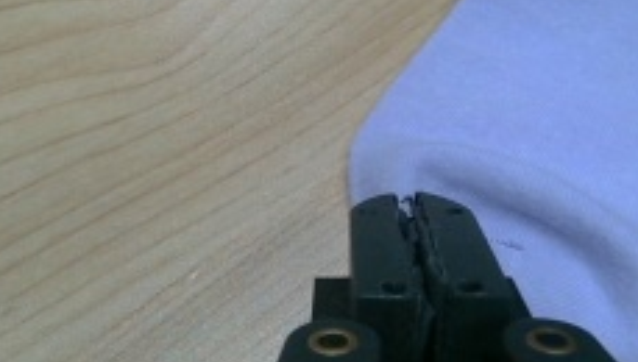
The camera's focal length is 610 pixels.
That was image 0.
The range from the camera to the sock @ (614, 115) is 12 cm.
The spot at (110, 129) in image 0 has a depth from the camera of 13 cm.
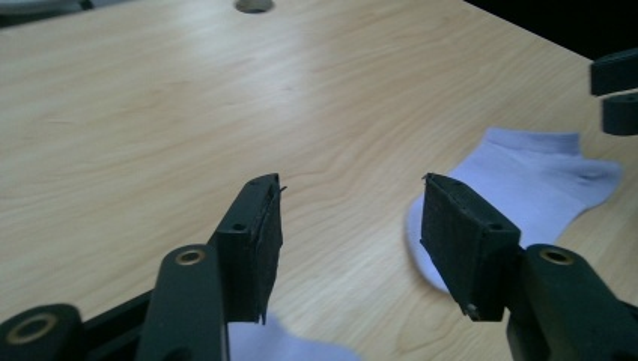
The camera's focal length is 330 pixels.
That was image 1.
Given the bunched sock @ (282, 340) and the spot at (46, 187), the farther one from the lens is the spot at (46, 187).
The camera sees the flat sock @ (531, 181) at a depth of 25 cm.
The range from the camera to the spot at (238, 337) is 16 cm.
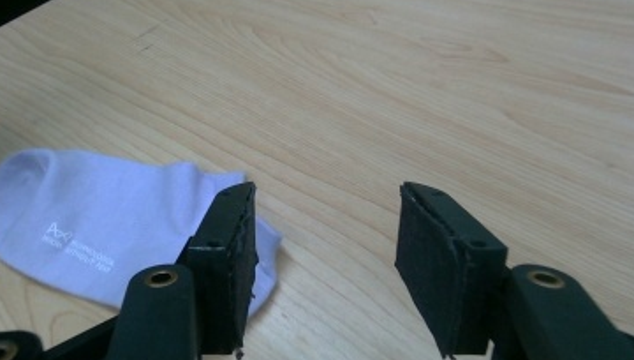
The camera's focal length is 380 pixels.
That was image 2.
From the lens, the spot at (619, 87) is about 24 cm away.
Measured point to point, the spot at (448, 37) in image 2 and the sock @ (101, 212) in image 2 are 26 cm apart.
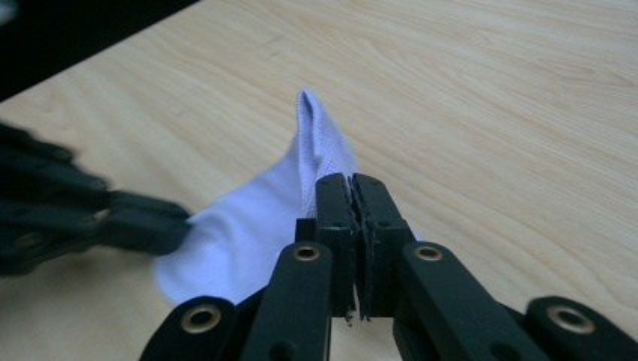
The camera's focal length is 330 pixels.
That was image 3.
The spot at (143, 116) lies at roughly 27 cm from the camera.
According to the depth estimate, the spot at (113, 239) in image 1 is 20 cm from the camera.
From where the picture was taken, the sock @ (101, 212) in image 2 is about 20 cm away.
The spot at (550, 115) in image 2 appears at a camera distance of 23 cm.
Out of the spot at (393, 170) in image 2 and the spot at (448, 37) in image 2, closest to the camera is the spot at (393, 170) in image 2.
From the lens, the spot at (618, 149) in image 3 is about 19 cm away.
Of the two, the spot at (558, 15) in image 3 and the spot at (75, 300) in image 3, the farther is the spot at (558, 15) in image 3.
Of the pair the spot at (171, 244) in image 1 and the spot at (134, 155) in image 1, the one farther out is the spot at (134, 155) in image 1.
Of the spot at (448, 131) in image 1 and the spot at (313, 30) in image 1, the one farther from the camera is the spot at (313, 30) in image 1.
